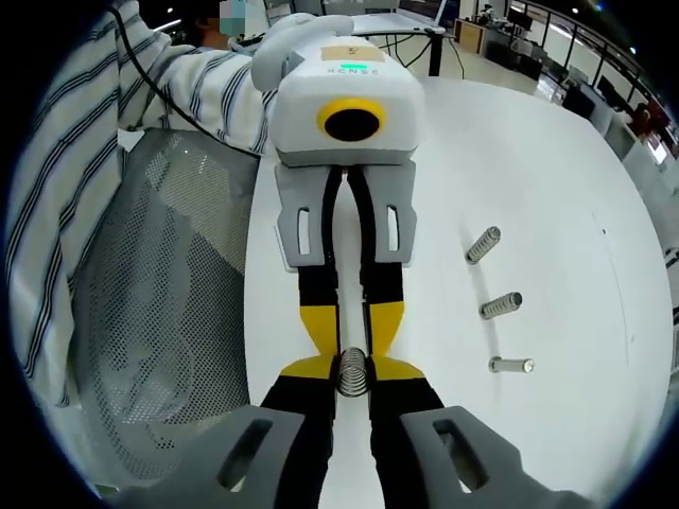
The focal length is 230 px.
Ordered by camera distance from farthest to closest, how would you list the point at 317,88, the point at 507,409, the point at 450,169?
the point at 450,169 > the point at 507,409 > the point at 317,88

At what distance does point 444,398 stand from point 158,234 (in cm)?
34.2

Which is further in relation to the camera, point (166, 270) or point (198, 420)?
point (166, 270)

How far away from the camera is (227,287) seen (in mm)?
248

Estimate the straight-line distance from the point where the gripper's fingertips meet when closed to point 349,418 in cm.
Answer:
9.5

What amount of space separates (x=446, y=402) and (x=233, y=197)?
35.2 cm

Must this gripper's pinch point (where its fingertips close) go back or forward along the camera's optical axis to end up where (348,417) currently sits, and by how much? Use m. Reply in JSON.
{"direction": "forward", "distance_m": 0.044}

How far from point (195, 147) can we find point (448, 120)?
0.404 meters

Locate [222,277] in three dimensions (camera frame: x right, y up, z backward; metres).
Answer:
(-0.154, -0.023, -0.246)

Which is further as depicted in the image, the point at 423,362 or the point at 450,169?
the point at 450,169

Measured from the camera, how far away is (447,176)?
10.36 inches

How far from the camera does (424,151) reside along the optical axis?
0.935ft

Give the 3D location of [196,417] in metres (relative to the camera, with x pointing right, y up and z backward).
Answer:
(-0.156, -0.164, -0.149)

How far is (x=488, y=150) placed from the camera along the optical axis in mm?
281

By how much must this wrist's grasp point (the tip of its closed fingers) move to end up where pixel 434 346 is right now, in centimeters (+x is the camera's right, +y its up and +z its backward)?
(7.7, -2.0, -6.2)

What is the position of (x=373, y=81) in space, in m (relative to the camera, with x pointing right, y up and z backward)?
(0.009, 0.062, -0.060)

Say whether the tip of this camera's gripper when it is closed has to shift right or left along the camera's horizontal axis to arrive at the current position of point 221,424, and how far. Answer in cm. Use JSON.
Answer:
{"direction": "left", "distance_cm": 4.2}

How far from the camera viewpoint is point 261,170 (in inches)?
11.93

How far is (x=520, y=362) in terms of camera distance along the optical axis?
0.126m

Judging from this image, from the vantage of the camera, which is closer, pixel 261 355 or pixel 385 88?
pixel 385 88

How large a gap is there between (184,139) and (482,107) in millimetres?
546

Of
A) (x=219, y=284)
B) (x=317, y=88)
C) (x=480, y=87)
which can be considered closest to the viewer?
(x=317, y=88)

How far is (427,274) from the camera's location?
21.6 centimetres

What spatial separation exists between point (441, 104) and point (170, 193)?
48.3 centimetres

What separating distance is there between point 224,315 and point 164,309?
76 mm

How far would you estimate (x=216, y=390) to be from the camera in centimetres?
19.1

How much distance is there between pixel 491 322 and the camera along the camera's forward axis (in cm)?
18.8
